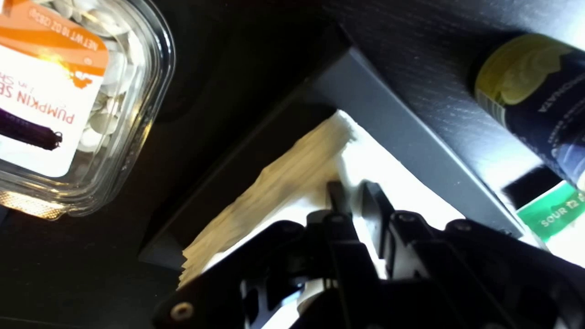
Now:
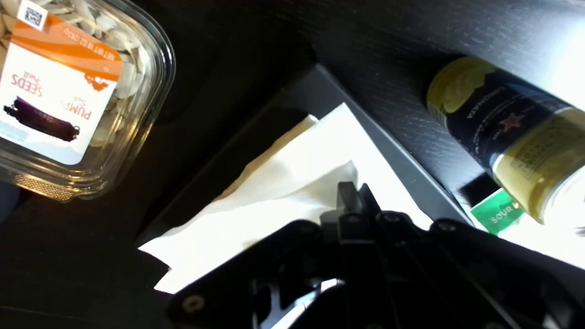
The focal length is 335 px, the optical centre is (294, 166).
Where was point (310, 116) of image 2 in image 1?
[339, 111]
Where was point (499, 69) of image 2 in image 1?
[576, 49]
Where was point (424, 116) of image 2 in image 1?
[469, 106]
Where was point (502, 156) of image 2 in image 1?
out of view
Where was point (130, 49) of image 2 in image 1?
[118, 35]
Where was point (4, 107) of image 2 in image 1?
out of view
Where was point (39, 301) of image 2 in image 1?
[42, 311]
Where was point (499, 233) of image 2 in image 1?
[550, 238]
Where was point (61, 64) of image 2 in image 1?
[32, 57]
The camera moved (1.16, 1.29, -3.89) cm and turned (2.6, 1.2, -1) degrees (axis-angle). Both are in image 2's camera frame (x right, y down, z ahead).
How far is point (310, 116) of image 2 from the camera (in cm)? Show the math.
In image 1: (339, 111)
Lens distortion: small
Corrected for the turn = (339, 111) rotated by (-2.6, -1.2, 1) degrees = (332, 127)
Disparity in x = 332 - 310 = 22 px
Pixels from centre = 332 - 294 = 38 px
Depth = (focal length * move right - pixels from centre * move ahead) / disparity = (335 * 1.16 - 38 * (-3.89)) / 22 = (388.6 - (-147.82)) / 22 = 536.42 / 22 = 24.4 cm
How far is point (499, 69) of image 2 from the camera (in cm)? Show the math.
In image 1: (576, 49)
Lens distortion: small
Corrected for the turn = (576, 49) rotated by (-2.6, -1.2, 1) degrees = (562, 72)
Disparity in x = 562 - 499 = 63 px
Pixels from centre = 562 - 294 = 268 px
Depth = (focal length * move right - pixels from centre * move ahead) / disparity = (335 * 1.16 - 268 * (-3.89)) / 63 = (388.6 - (-1042.52)) / 63 = 1431.12 / 63 = 22.7 cm
